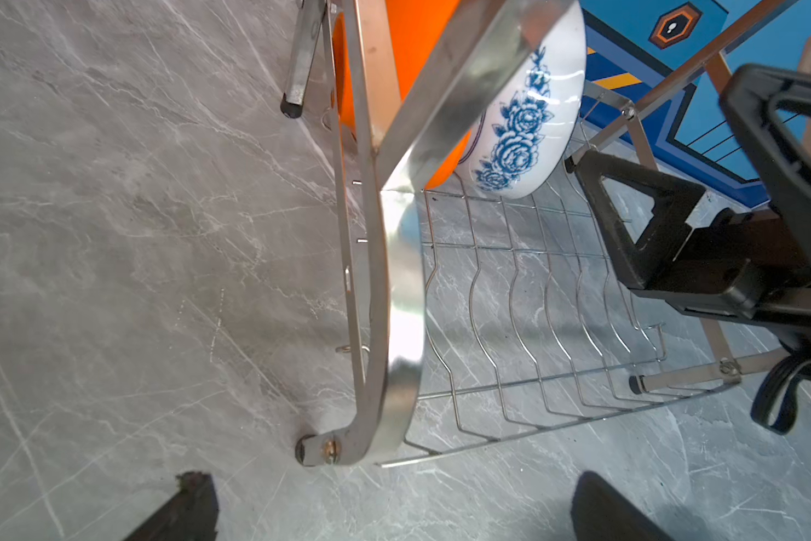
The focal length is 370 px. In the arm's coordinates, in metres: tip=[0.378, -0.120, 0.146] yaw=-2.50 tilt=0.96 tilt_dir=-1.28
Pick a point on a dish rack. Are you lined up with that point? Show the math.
Dish rack: at (496, 351)
Where the gripper would land if lowered straight down: (289, 476)
Gap right in the picture ≈ 0.152 m
Gap up in the picture ≈ 0.080 m
Picture right, in the arm's axes = (cos(yaw), sin(yaw)) = (cos(-2.50), sin(-2.50)) = (-0.801, -0.598)
Picture up, in the arm's axes = (-sin(yaw), cos(yaw)) = (0.598, -0.801)
Move = gap right × picture right + gap up × picture up = 0.152 × (-0.801, -0.598) + 0.080 × (0.598, -0.801) = (-0.074, -0.155) m
Target = tip + move = (0.378, -0.120) + (-0.074, -0.155) = (0.304, -0.275) m
Length of the move = √((-0.074)² + (-0.155)²) = 0.172 m
Lined up (within 0.02 m)? 0.172 ≥ 0.02, so no
